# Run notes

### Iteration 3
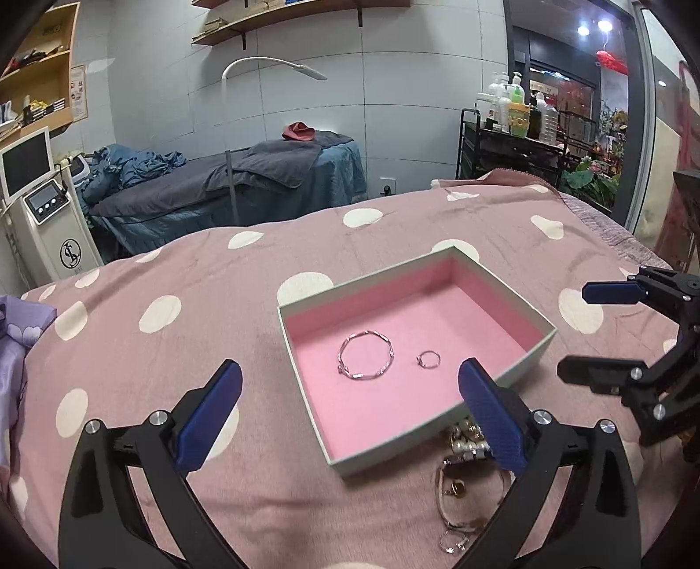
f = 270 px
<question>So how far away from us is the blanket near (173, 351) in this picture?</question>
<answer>Approximately 24.3 cm.</answer>
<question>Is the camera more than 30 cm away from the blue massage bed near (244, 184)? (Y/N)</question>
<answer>Y</answer>
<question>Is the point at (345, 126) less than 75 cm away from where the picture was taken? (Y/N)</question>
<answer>N</answer>

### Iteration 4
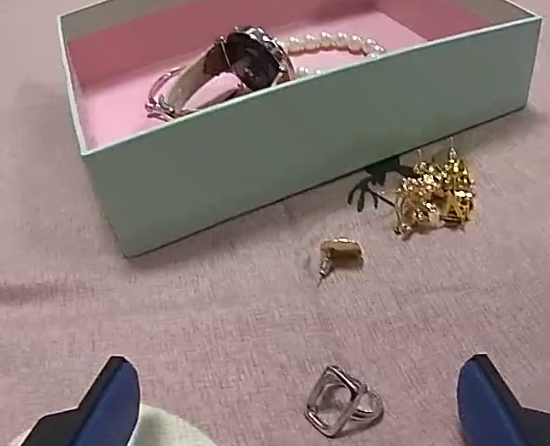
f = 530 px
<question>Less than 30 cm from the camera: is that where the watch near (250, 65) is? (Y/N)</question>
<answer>Y</answer>
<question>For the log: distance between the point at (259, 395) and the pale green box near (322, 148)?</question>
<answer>Close to 9.6 cm.</answer>
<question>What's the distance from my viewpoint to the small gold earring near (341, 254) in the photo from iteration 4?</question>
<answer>Roughly 17.7 cm from the viewpoint.</answer>

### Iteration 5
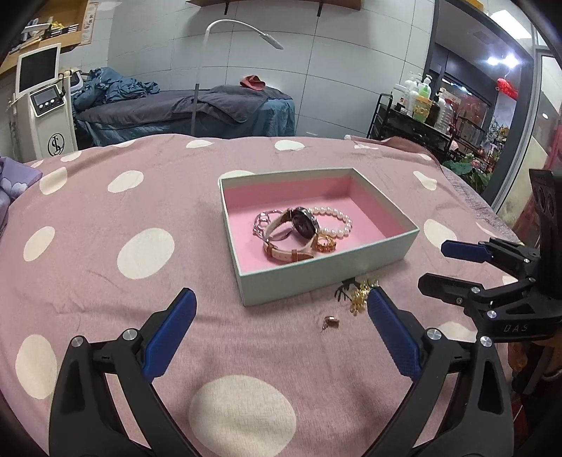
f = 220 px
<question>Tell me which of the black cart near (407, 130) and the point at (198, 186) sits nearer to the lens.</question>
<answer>I'd say the point at (198, 186).</answer>
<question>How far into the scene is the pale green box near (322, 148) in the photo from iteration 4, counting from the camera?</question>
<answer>About 19.3 cm from the camera.</answer>
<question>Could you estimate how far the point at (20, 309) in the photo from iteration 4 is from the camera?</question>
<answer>Around 15.9 cm.</answer>
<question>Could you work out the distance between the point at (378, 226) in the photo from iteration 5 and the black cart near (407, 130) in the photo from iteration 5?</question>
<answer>My estimate is 77.1 cm.</answer>
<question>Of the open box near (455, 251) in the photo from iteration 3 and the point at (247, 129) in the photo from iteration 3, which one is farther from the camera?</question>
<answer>The point at (247, 129) in the photo from iteration 3 is the more distant one.</answer>
